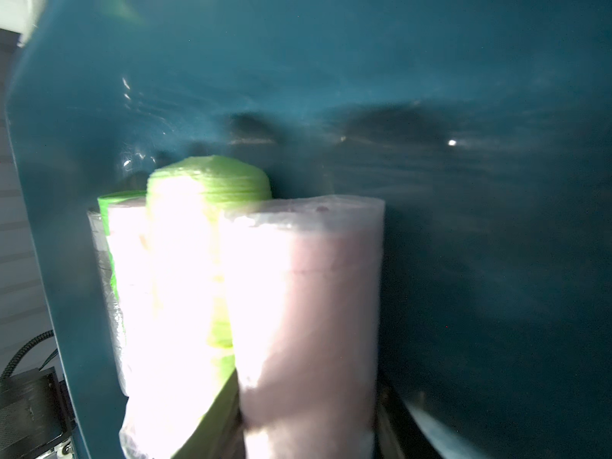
camera range to the storage box at (472, 198) = 7 cm
pixel (539, 354) depth estimate = 7 cm
pixel (443, 277) distance from viewpoint = 8 cm
camera range to pixel (395, 334) = 9 cm
